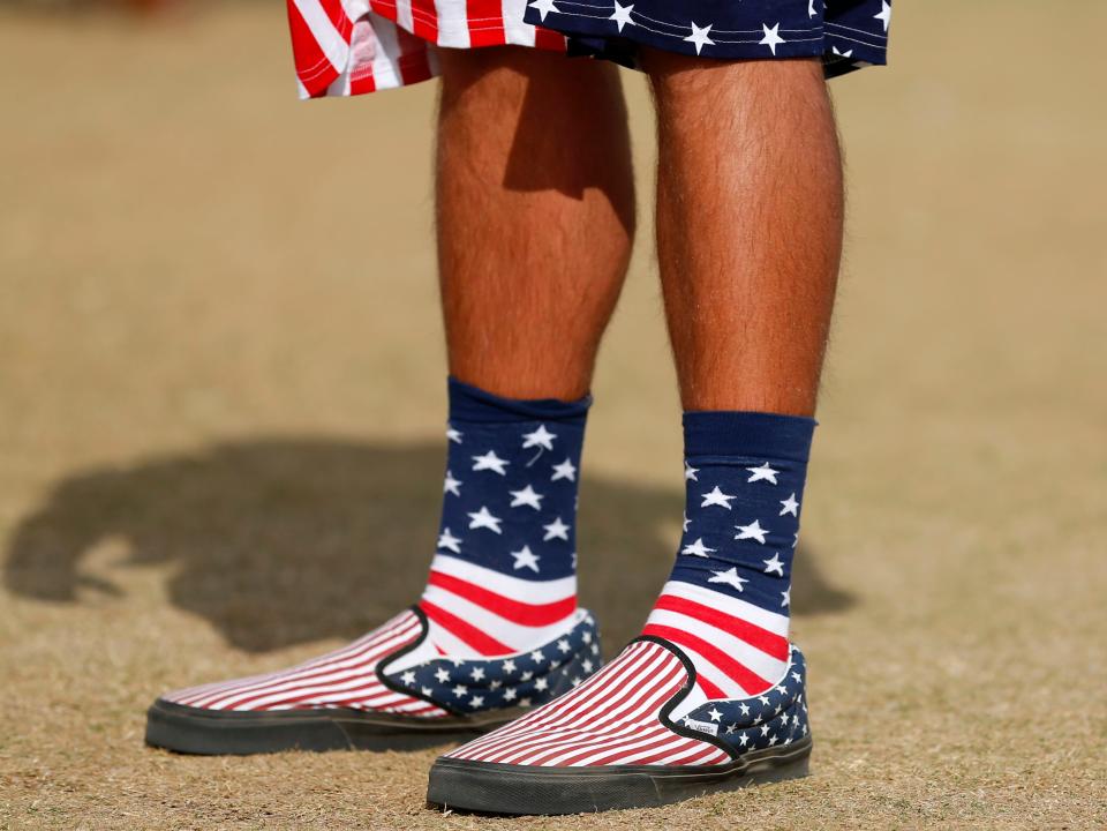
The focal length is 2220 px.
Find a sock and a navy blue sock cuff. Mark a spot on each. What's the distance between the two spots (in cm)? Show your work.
Sock: at (736, 548), depth ~ 133.1 cm
Navy blue sock cuff: at (511, 406), depth ~ 144.2 cm
Offset in the image plane ~ 16.1 cm
Depth offset = 144.2 - 133.1 = 11.1 cm
Straight-line distance = sqrt(offset in the image plane**2 + depth offset**2) = sqrt(16.1**2 + 11.1**2) = 19.6 cm
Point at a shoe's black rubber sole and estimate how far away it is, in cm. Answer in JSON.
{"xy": [600, 785], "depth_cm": 128.0}
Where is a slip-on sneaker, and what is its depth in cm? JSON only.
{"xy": [375, 696], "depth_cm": 143.4}
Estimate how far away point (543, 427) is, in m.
1.450
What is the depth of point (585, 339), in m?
1.457
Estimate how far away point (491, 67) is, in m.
1.431
